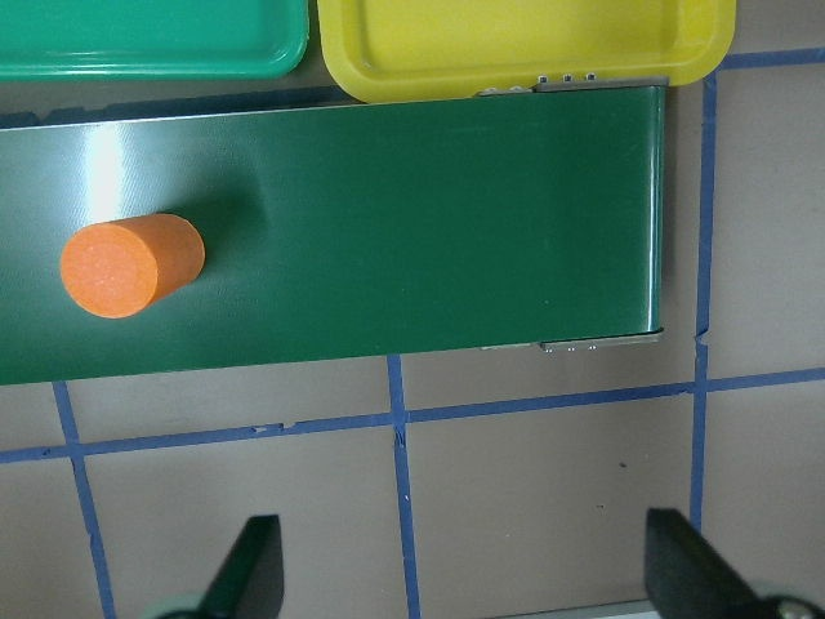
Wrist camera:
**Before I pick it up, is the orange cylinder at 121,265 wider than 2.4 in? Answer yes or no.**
No.

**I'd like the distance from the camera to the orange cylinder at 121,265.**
27.6 cm.

